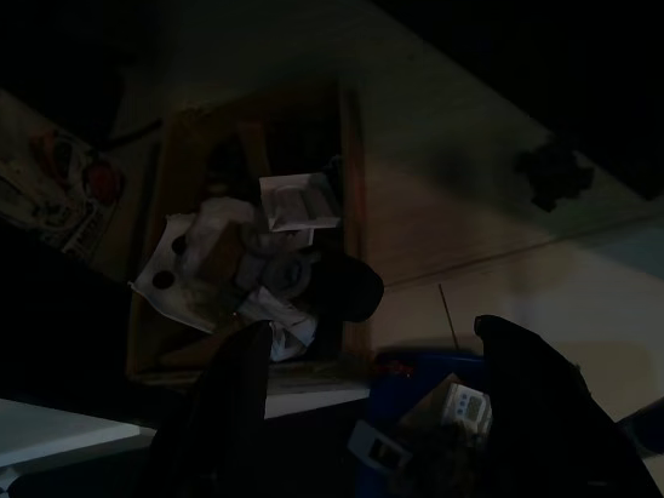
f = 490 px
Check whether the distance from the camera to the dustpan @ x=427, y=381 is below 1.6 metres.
yes
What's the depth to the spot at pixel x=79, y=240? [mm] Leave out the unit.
885
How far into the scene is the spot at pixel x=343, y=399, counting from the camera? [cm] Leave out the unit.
68.3
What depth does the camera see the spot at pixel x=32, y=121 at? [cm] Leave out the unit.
86.1
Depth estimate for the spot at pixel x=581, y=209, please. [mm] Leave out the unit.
694
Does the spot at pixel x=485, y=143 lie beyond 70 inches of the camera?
no
